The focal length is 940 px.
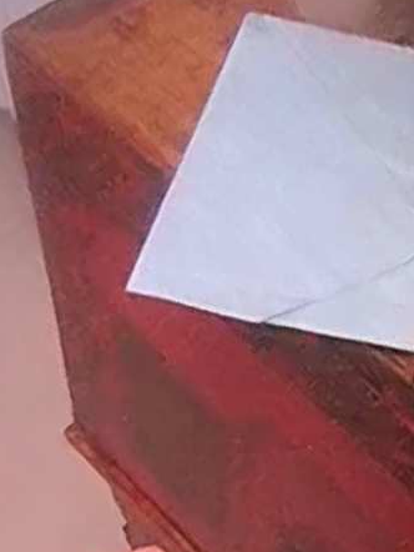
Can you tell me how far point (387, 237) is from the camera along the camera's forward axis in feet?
1.131

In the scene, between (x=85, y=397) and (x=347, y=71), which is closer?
(x=347, y=71)

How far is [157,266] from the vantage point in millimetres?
342

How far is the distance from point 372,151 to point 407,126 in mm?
23

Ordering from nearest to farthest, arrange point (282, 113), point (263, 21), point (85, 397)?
1. point (282, 113)
2. point (263, 21)
3. point (85, 397)

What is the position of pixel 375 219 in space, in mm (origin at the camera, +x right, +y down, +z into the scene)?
(63, -21, 350)

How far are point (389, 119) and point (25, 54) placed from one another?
17.4 centimetres

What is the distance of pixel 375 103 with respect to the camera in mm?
391

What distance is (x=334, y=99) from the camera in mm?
391

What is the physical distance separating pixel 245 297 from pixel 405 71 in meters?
0.137

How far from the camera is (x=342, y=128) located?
380 mm

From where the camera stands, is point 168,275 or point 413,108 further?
point 413,108

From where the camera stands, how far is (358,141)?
37.6 centimetres

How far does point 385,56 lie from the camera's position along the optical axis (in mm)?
411

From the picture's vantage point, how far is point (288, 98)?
39.0 centimetres

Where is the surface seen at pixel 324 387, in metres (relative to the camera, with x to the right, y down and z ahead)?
(0.050, 0.047, 0.391)

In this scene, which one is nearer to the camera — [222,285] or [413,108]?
[222,285]

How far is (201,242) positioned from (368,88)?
0.357ft

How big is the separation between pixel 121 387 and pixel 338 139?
23.4cm

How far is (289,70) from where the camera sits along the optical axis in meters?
0.403

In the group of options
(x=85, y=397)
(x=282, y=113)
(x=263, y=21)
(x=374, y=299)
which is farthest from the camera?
(x=85, y=397)

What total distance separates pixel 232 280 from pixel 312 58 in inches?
4.94

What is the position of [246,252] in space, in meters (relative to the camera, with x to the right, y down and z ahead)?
(0.015, -0.008, 0.345)
